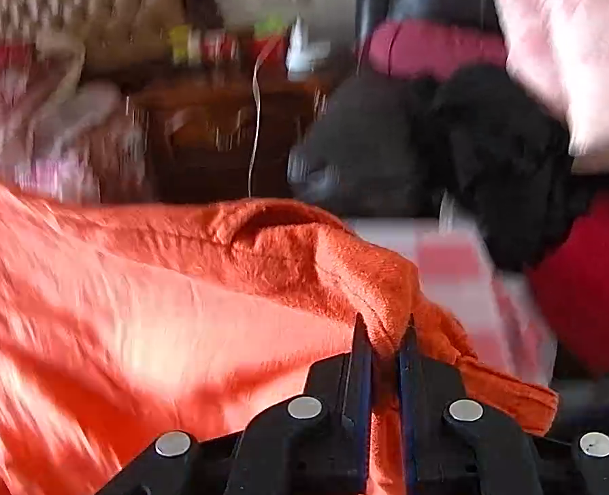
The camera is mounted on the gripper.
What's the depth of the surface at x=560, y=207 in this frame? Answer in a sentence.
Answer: The surface at x=560, y=207 lies at roughly 17.6 inches from the camera.
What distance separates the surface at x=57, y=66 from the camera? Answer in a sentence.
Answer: From the viewpoint of this photo, the surface at x=57, y=66 is 46.1 inches away.
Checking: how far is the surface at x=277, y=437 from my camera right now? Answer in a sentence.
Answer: In camera coordinates, the surface at x=277, y=437 has a depth of 2.8 inches.
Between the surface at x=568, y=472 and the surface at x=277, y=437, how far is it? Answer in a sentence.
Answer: The Euclidean distance from the surface at x=277, y=437 to the surface at x=568, y=472 measures 2.1 inches.
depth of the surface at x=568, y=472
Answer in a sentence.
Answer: Seen from the camera, the surface at x=568, y=472 lies at a depth of 2.2 inches.
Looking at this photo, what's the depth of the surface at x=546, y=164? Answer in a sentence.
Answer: Along the camera's viewing axis, the surface at x=546, y=164 is 19.0 inches out.
